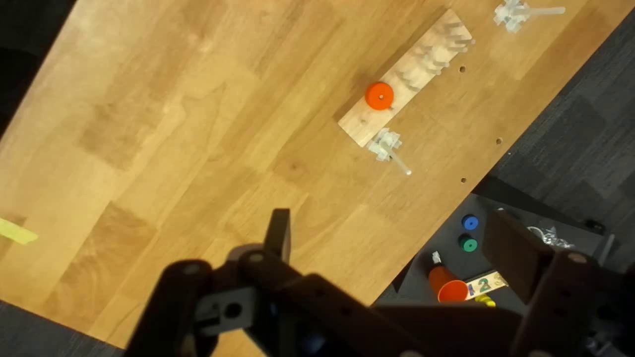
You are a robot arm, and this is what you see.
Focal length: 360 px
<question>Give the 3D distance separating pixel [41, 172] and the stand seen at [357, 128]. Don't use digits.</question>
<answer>forty-four centimetres</answer>
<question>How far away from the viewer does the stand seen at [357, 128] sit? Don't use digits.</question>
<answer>fifty-two centimetres</answer>
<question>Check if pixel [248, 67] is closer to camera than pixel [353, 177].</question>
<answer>yes</answer>
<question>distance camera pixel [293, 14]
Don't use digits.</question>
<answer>forty-seven centimetres</answer>
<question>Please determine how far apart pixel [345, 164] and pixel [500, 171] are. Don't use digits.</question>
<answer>one hundred thirteen centimetres</answer>
